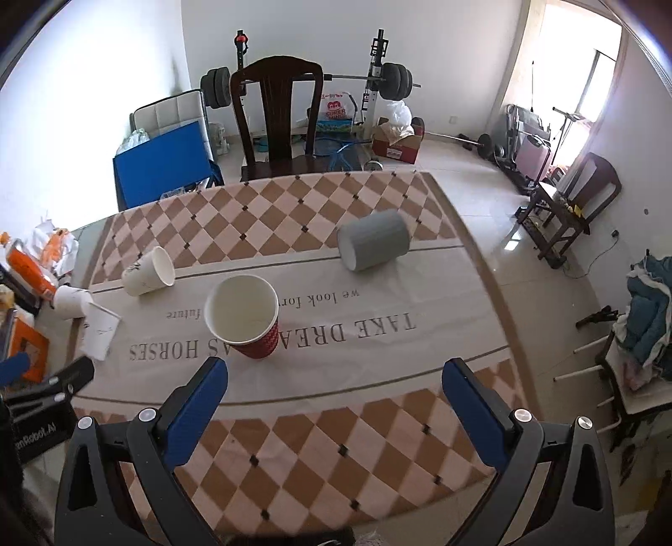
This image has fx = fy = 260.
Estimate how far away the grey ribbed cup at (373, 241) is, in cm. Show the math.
True size ≈ 7.7 cm
Edge pixels: (364, 217), (382, 262)
Size in pixels = sqrt((382 - 364)^2 + (262 - 217)^2) = 48 px
Distance from the camera = focal length * true size / size in pixels = 260 * 7.7 / 48 = 41.7 cm
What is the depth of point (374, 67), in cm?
139.9
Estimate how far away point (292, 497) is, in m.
0.252
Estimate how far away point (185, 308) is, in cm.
38.5
